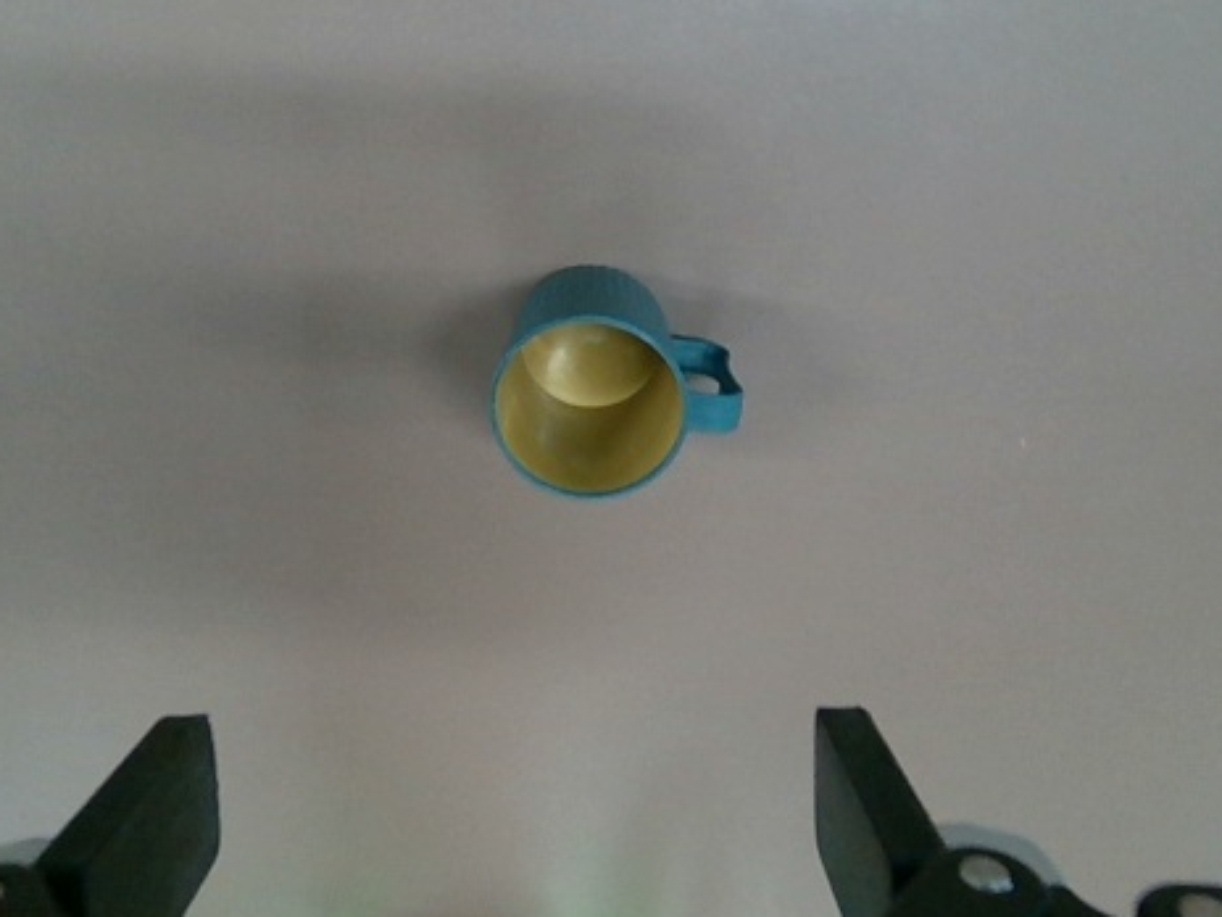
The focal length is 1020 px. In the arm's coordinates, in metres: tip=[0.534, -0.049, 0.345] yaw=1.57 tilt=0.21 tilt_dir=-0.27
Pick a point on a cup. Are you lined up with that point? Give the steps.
Cup: at (596, 407)
Spot straight below the gripper: (594, 254)
Gap right in the image ≈ 0.001 m
Gap up in the image ≈ -0.078 m
Image right, in the arm's axes = (cos(yaw), sin(yaw)) = (cos(1.57), sin(1.57)) = (0.001, 1.000)
Image up, in the arm's axes = (-sin(yaw), cos(yaw)) = (-1.000, 0.001)
Move = gap right · image right + gap up · image up = 0.001 · (0.001, 1.000) + (-0.078) · (-1.000, 0.001) = (0.078, 0.001) m
Goal = tip + move = (0.534, -0.049) + (0.078, 0.001) = (0.612, -0.048) m
Length of the move = √(0.078² + 0.001²) = 0.078 m
Lined up (within 0.02 m)? 0.078 ≥ 0.02, so no
